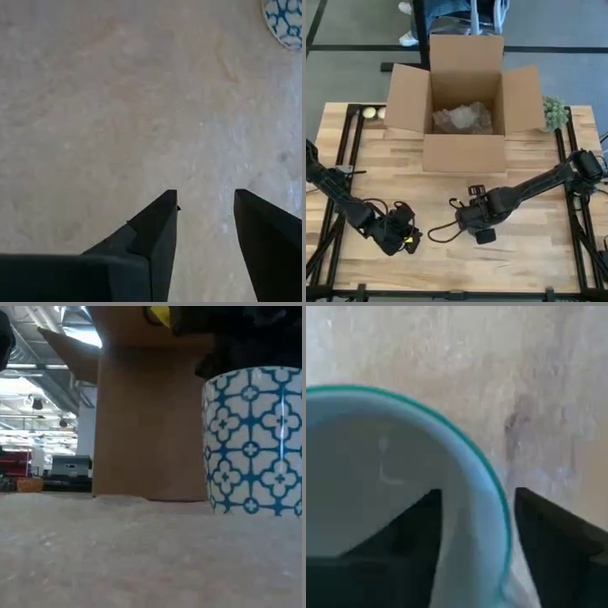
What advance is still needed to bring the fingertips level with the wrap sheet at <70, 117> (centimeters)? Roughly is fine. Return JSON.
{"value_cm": 5}
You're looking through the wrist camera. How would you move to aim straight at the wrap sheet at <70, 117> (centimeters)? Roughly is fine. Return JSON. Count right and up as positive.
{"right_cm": -7, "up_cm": 2}
